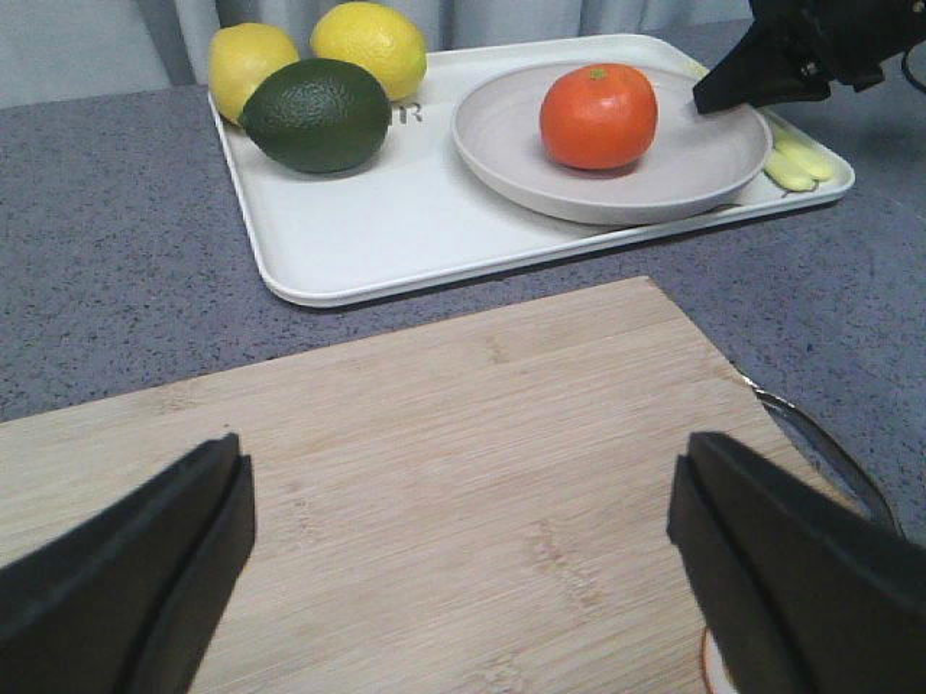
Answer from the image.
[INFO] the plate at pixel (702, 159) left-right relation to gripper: right
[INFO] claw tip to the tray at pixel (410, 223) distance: 12.0 inches
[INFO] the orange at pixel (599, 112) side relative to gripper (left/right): right
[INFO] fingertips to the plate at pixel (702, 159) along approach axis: 15.2 inches
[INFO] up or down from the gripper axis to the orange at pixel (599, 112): up
